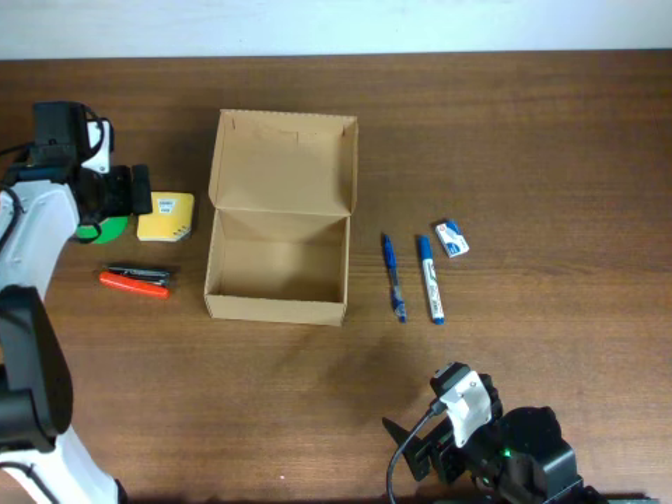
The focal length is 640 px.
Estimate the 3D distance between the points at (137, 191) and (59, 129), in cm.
16.5
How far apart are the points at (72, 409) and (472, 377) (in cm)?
46.4
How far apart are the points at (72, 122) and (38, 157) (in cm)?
5.5
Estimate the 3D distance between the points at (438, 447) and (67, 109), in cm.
55.6
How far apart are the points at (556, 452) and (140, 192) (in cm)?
58.2
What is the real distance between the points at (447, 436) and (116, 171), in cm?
52.0
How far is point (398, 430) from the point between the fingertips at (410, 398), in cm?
6.5
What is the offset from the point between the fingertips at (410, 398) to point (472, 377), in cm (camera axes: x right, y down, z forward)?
6.7, -3.4, -3.7
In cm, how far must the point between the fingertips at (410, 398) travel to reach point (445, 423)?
8.6
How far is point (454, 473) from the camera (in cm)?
73.3
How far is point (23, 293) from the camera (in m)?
0.484
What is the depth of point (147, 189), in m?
0.854
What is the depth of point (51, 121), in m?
0.705
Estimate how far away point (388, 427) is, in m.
0.768
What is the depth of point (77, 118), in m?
0.731
